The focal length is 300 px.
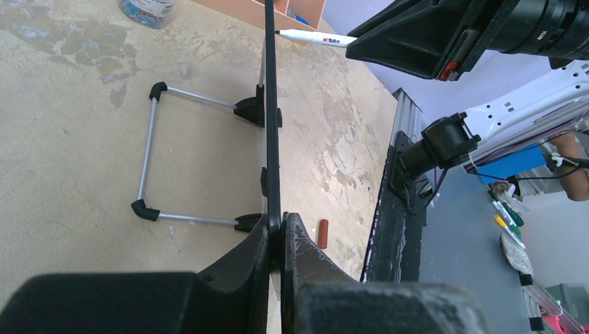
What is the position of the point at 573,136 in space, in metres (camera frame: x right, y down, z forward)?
(0.613, -0.076, 0.658)

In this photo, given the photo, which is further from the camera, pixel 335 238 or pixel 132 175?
pixel 335 238

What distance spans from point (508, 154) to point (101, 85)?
90.0cm

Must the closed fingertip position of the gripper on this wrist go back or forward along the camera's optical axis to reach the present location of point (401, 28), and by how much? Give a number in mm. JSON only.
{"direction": "forward", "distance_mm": 98}

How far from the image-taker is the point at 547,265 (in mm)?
889

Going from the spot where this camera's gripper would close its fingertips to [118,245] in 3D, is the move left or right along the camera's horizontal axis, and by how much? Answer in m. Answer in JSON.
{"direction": "left", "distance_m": 0.146}

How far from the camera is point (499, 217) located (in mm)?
858

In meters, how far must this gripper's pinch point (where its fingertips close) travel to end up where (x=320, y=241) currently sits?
0.26

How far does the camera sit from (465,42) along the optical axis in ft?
0.77

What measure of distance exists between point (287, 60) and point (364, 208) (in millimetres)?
296

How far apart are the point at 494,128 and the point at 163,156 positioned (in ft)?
1.65

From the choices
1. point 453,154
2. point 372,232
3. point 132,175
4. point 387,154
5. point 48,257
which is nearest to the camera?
point 48,257

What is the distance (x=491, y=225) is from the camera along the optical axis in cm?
81.7

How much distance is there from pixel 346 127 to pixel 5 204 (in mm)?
480

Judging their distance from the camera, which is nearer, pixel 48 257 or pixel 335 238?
pixel 48 257

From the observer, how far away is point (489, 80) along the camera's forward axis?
0.74 metres

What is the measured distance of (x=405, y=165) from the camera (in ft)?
1.98

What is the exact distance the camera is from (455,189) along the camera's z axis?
76.2 centimetres

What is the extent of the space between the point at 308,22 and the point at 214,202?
442 mm

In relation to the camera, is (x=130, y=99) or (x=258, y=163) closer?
(x=130, y=99)

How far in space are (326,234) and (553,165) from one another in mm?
649

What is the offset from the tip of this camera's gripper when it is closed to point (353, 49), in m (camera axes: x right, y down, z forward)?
(0.056, -0.133, 0.117)

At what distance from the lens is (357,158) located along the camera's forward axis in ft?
1.79

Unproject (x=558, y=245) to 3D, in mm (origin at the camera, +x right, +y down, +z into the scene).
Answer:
(784, 226, 890)

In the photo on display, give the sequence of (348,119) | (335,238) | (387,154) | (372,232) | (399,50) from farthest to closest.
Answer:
(387,154) > (348,119) > (372,232) > (335,238) > (399,50)

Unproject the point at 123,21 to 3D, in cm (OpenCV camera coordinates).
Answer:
(-21.0, -17.7, 35.3)

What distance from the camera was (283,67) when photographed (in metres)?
0.52
